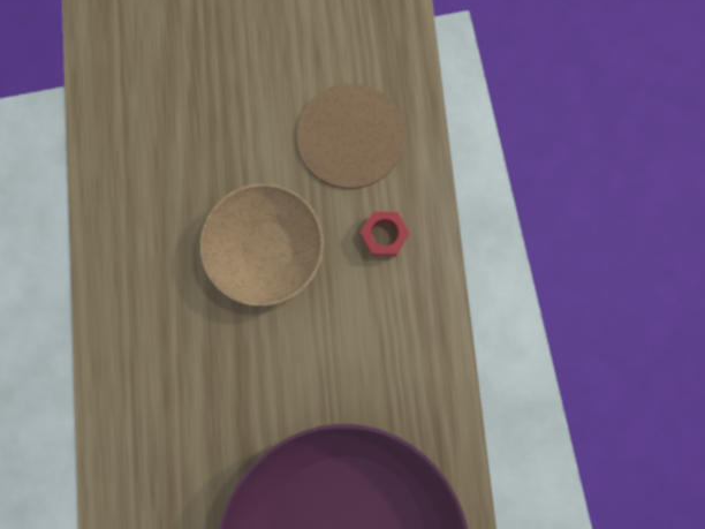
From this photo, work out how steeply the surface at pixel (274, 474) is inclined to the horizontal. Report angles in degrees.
39
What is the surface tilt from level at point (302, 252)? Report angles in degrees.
36
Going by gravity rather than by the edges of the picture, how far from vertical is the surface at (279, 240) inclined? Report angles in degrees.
90
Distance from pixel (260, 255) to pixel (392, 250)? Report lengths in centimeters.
10.2
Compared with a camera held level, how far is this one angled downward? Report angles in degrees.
83
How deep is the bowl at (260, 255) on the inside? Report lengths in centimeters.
2.4
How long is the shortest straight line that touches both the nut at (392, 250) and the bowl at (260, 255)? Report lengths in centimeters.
2.9
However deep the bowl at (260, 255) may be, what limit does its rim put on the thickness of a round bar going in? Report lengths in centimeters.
8.7
